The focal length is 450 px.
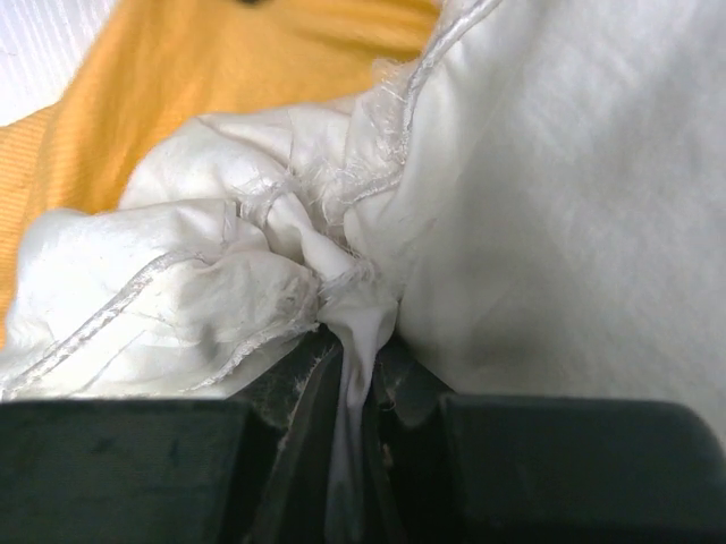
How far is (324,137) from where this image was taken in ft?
0.411

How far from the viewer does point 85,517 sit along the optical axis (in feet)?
0.095

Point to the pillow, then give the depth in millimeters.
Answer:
[545, 204], 96 millimeters

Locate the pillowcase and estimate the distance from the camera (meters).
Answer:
(216, 159), 0.125 meters

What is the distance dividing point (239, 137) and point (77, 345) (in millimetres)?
70

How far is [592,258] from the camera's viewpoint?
0.093 meters

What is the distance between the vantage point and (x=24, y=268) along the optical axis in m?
0.118

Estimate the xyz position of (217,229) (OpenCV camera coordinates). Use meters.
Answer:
(-0.037, -0.011, 0.116)

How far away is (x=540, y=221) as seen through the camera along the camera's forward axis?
0.096 meters

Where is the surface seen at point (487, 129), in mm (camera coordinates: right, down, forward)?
(30, -33, 103)

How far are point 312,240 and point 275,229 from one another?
0.041 feet

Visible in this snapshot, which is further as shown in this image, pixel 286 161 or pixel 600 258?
pixel 286 161

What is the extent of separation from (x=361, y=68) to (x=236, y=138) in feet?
0.161

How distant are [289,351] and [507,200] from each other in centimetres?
6.2

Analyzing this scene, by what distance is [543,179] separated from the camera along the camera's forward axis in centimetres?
9.6

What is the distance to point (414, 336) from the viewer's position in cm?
11.3

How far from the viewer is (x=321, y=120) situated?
12.6cm
